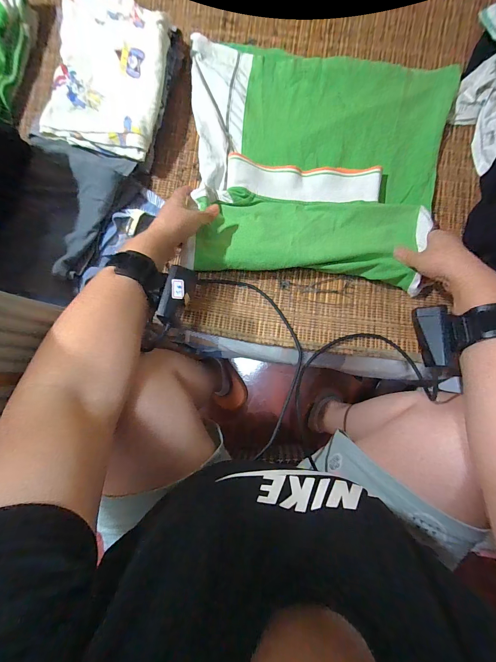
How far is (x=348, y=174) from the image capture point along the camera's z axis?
46.0 centimetres

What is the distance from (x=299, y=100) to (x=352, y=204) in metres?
0.203

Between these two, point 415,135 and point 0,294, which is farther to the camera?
point 415,135

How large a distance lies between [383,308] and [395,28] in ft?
1.552

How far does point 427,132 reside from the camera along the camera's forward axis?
456 mm

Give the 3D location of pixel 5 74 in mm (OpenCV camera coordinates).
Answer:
(-406, -430, 474)

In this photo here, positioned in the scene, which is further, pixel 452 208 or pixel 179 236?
pixel 452 208

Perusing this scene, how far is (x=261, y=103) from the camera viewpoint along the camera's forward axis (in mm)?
479

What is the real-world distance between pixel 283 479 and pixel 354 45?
67.3 cm

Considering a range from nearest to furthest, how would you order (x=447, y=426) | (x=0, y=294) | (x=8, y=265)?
(x=0, y=294) → (x=447, y=426) → (x=8, y=265)

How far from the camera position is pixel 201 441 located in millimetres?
389

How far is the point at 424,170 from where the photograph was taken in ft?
1.494

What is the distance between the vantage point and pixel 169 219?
35.3cm

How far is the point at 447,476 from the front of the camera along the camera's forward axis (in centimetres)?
30.1

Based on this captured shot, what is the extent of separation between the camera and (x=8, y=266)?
0.422 m

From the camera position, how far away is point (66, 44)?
44.1cm

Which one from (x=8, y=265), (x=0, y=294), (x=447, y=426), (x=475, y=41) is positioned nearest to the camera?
(x=0, y=294)

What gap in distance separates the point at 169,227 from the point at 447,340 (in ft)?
1.130

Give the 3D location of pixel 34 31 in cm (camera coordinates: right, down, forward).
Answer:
(-38.7, -54.1, 51.2)

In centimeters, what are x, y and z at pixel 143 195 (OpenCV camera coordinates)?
(-17.3, -22.6, 47.2)

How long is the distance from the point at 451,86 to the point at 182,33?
1.501 ft

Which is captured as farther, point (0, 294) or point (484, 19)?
point (484, 19)

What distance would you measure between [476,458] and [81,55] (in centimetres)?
75.0
